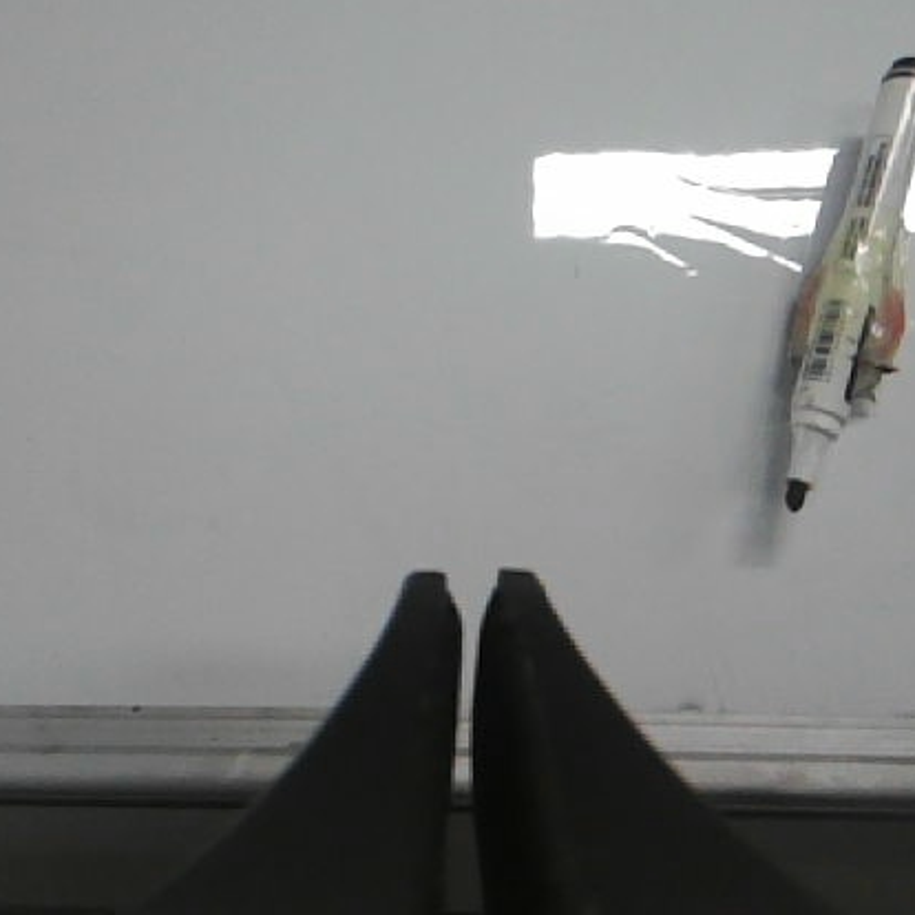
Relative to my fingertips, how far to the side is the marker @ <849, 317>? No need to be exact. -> Right by 10 cm.
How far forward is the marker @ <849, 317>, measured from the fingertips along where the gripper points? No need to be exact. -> Approximately 18 cm.
